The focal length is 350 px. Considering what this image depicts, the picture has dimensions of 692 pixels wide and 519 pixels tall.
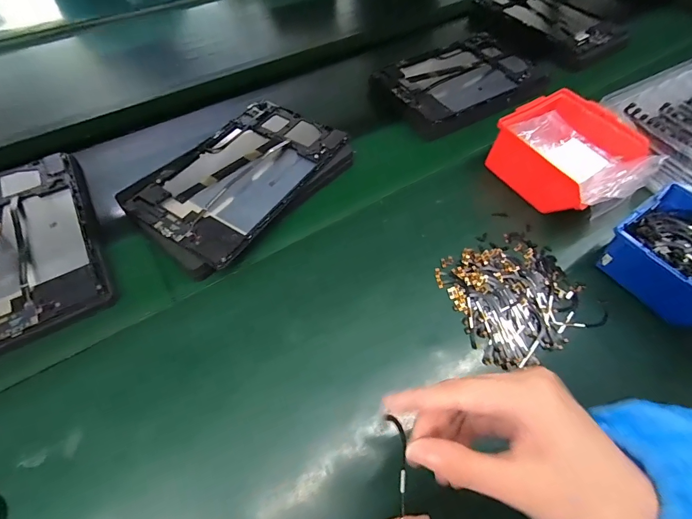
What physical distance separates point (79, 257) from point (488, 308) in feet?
1.368

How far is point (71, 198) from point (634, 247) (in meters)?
0.588

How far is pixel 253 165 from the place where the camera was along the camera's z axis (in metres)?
0.425

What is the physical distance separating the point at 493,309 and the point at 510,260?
0.069m

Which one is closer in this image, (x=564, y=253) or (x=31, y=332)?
(x=31, y=332)

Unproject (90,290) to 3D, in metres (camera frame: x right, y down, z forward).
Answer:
(-0.249, 0.030, 0.342)

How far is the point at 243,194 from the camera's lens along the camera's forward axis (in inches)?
15.95

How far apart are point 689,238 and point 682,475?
0.262 m

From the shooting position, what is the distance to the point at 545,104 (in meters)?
0.425

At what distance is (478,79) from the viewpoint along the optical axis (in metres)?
0.521

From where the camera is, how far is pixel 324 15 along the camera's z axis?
2.712 feet

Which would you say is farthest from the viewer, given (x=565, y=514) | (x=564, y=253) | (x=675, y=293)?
(x=564, y=253)

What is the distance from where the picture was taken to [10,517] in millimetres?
252

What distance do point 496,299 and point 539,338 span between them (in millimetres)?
51

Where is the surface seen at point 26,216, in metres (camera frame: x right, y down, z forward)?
(-0.353, -0.048, 0.388)

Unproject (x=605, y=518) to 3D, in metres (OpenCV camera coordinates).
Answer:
(0.118, 0.118, 0.159)

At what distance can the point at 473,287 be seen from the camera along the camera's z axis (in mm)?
360

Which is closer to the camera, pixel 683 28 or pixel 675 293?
pixel 675 293

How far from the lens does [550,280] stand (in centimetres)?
36.8

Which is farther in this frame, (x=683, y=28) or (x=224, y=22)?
(x=224, y=22)

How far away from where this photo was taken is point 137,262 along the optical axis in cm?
37.0

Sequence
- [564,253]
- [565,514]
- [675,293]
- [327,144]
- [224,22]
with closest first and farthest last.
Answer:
[565,514]
[675,293]
[564,253]
[327,144]
[224,22]

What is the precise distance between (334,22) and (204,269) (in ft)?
2.513
